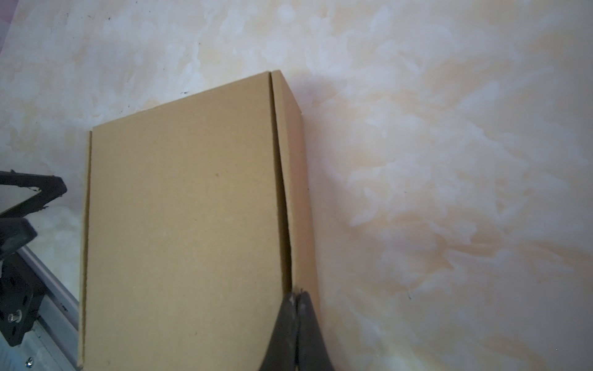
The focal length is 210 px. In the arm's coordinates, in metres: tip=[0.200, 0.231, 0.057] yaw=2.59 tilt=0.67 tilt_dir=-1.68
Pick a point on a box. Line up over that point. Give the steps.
Box: at (198, 248)
Spot straight below the gripper: (316, 279)
Gap right in the image ~ -0.056 m
Gap up in the image ~ 0.021 m
Image right, in the arm's axes = (cos(yaw), sin(yaw)) = (cos(2.59), sin(2.59)) = (-0.852, 0.524)
Image up, in the arm's axes = (-sin(yaw), cos(yaw)) = (-0.524, -0.852)
Move = gap right * image right + gap up * image up = -0.056 * (-0.852, 0.524) + 0.021 * (-0.524, -0.852) = (0.037, -0.047) m
Goal = tip + move = (0.200, 0.231) + (0.037, -0.047) = (0.237, 0.184) m
Length of the move = sqrt(0.037**2 + (-0.047)**2) = 0.060 m
Lined up to begin with (within 0.02 m)? 0.060 >= 0.02, so no
